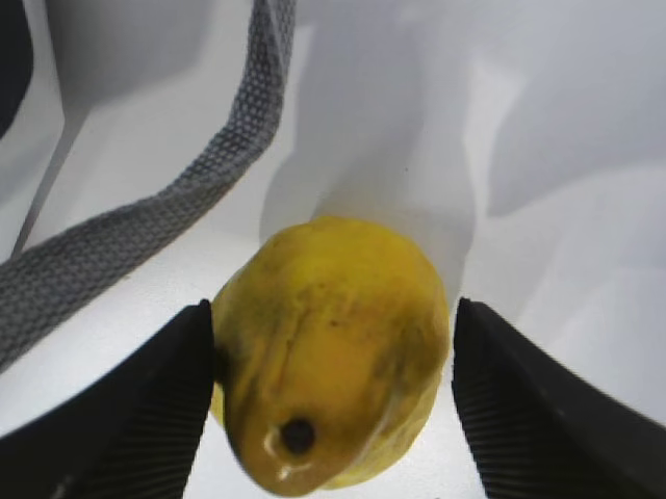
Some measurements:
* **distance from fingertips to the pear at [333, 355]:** 1.6 centimeters
